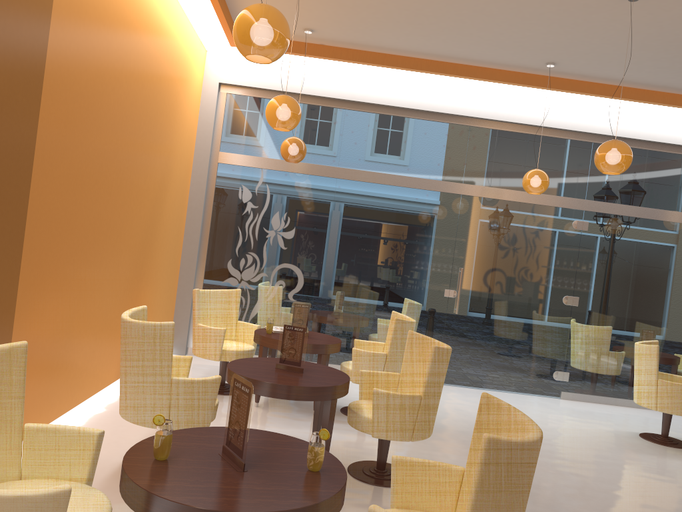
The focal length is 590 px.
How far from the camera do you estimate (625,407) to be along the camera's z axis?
25.4 feet

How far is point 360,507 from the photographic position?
3.67 m

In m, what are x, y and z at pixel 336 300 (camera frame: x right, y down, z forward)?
(-0.06, 0.57, 7.66)

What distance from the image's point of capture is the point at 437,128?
303 inches

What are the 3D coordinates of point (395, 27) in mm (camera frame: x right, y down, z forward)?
(578, -2430, 6292)

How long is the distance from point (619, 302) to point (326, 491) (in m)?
6.75

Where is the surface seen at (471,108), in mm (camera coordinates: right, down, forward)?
(1686, -1901, 7610)

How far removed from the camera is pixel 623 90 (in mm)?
7229

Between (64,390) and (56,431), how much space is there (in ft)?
6.80

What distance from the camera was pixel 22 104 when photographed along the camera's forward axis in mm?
3283

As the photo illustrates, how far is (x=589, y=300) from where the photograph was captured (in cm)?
777

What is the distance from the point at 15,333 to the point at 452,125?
579cm

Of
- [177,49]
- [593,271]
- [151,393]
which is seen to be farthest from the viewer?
[593,271]

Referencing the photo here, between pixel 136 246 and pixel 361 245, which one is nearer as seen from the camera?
pixel 136 246

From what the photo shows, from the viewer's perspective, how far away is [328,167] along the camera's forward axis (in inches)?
300

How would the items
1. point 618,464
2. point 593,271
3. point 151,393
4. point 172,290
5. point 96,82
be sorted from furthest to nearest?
point 593,271, point 172,290, point 618,464, point 96,82, point 151,393

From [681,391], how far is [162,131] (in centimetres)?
585

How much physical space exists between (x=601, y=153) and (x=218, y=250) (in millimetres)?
4679

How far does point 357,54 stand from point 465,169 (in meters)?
2.02

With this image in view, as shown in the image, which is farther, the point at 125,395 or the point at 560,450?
the point at 560,450

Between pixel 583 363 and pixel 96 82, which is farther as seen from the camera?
pixel 583 363

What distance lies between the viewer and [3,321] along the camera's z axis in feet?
11.1

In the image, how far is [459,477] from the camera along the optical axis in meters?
2.59
